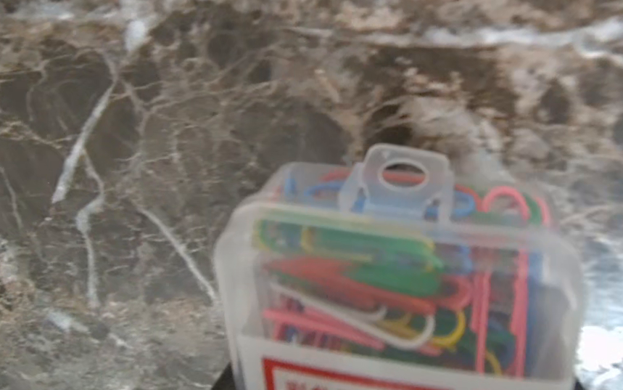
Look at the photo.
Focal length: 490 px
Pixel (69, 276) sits 0.18 meters from the camera.
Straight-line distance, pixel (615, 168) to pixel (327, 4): 0.08 meters.
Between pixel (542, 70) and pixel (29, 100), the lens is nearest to pixel (542, 70).
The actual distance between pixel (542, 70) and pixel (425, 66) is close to 0.03 meters.
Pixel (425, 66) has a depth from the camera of 0.11 meters.
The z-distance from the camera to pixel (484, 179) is 0.12 meters.
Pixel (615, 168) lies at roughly 0.10 meters from the camera.
